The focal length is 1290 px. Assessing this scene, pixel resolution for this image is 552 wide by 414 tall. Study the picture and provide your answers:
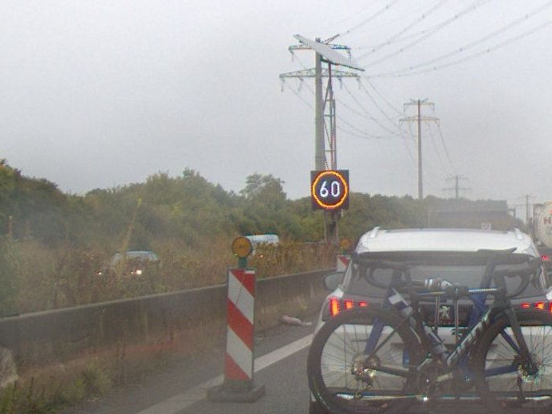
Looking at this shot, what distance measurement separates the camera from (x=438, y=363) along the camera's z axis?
7402mm

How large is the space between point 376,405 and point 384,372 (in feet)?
0.62

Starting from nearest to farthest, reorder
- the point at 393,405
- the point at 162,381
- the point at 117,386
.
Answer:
the point at 393,405 → the point at 117,386 → the point at 162,381

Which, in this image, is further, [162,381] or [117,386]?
[162,381]

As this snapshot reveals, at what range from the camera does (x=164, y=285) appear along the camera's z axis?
55.7ft

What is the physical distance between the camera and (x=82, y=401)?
39.6ft

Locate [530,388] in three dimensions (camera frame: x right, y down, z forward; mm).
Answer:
(1563, 1073, 7807)

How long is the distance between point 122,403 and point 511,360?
200 inches

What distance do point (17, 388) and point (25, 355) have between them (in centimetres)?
62

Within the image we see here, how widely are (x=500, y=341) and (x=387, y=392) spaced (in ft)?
2.45

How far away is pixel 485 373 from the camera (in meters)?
7.32

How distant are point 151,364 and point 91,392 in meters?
2.13

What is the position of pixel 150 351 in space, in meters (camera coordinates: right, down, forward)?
(-1.39, 1.55, 14.90)

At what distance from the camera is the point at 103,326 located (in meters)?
13.5

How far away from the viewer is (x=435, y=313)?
7.94 m

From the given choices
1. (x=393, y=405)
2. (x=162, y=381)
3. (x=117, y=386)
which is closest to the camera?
(x=393, y=405)

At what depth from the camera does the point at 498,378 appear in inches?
309

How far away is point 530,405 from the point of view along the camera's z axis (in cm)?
752

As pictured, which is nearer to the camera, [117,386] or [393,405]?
[393,405]

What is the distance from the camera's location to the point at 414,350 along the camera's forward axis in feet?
26.1

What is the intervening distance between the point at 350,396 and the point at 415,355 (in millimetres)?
476

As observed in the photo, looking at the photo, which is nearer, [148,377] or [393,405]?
[393,405]

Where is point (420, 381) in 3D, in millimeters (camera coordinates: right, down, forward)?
(829, 964, 7403)
